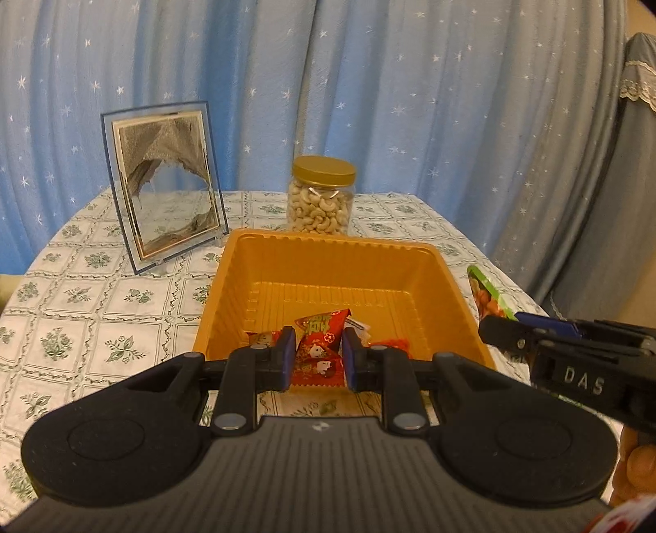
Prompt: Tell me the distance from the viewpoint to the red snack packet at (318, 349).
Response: 0.145 m

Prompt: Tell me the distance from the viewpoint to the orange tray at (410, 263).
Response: 0.399 m

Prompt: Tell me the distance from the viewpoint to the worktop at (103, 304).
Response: 0.317 m

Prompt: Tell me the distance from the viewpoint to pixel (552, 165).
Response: 0.921 m

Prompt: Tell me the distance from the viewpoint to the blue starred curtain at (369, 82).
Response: 0.652 m

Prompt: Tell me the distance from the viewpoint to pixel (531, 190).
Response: 1.000 m

